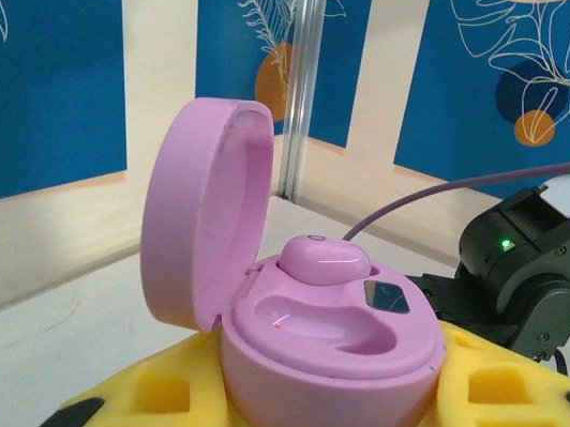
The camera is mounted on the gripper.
1. Pushing a blind up over this picture from the bottom, which disappears first: the earbud seen at (316, 259) or the lid?
the earbud
2. Scanning the image like a line of Arabic text, which would you come to first, the earbud seen at (316, 259) or the lid?
the earbud
3. Measuring distance in pixels from the image's bottom edge, which of the earbud seen at (316, 259) or the lid is closer?
the earbud
4. If crop_x is updated from the lid's center x to the earbud seen at (316, 259)'s center x, does the crop move toward the right or left?
right
